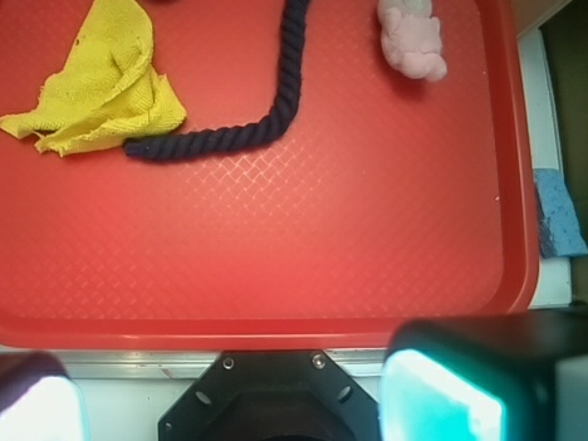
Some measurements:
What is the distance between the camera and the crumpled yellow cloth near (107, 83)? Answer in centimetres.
27.0
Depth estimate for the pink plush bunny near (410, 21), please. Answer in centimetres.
29.4
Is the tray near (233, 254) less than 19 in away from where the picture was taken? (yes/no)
Yes
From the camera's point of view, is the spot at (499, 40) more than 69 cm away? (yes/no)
No
